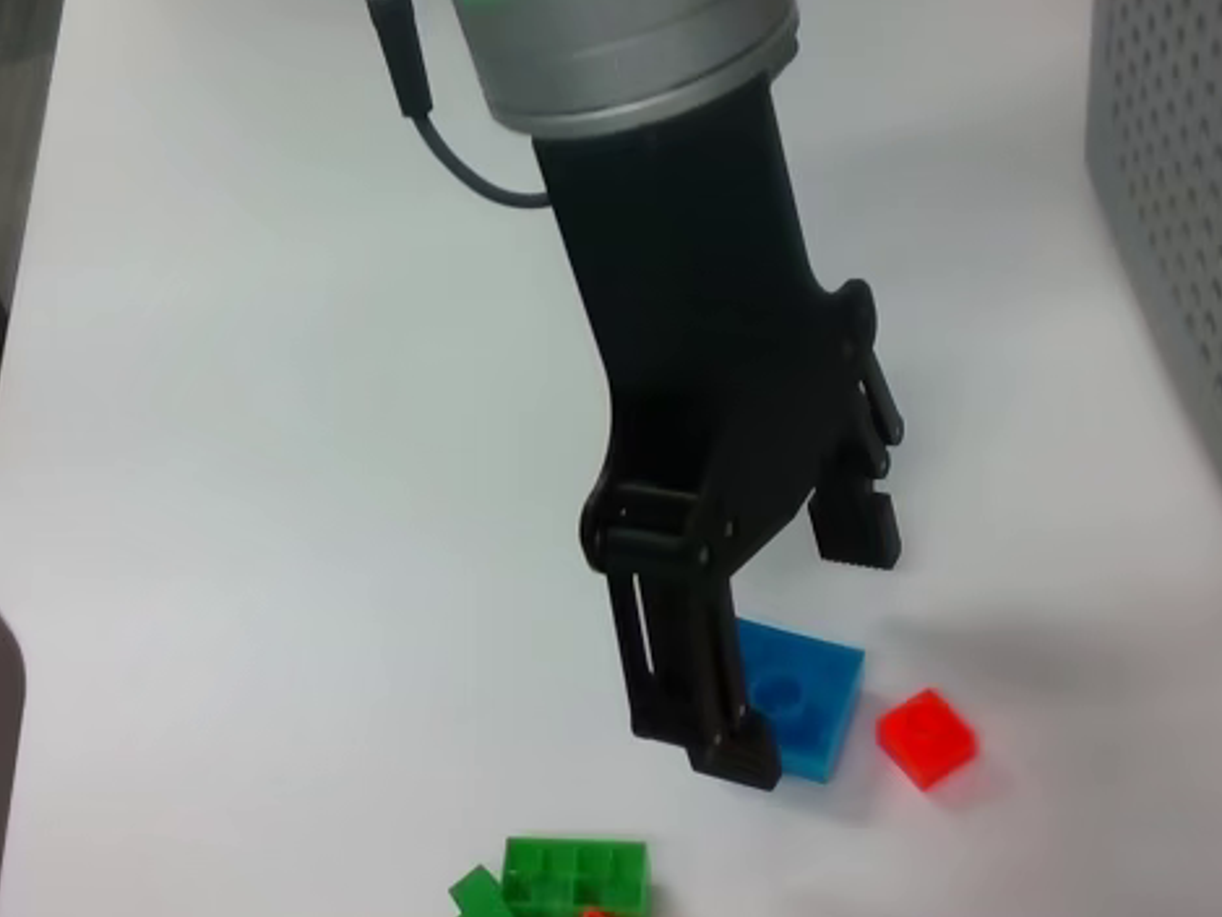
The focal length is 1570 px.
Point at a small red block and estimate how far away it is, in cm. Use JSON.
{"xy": [923, 735], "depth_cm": 35.3}
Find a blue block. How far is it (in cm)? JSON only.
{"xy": [806, 704], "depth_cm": 36.3}
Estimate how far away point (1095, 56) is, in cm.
42.0
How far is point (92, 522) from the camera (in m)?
0.464
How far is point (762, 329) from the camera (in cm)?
28.9
